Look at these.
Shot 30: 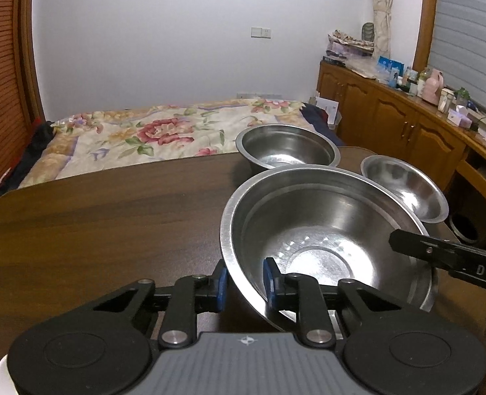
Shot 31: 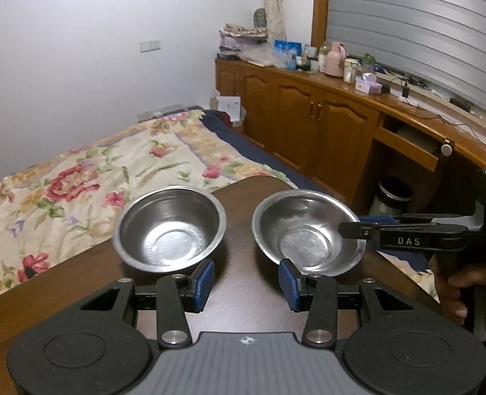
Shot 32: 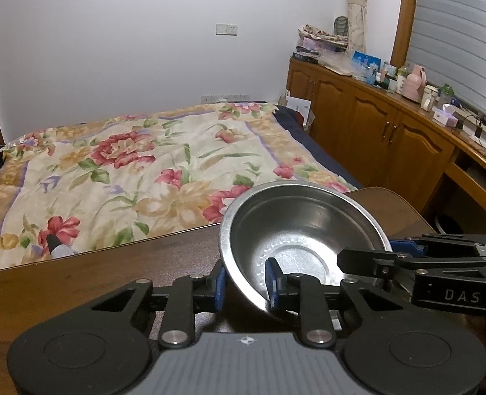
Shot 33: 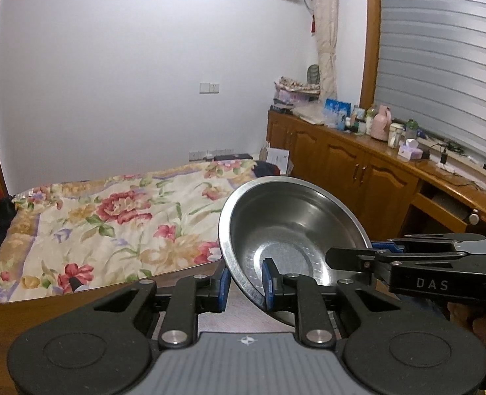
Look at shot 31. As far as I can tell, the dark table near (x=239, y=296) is 236 mm from the camera.
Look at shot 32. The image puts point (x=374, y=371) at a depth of 41 mm.
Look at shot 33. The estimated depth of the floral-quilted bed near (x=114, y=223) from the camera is 859 mm.
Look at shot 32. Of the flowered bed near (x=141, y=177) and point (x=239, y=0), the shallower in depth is the flowered bed near (x=141, y=177).
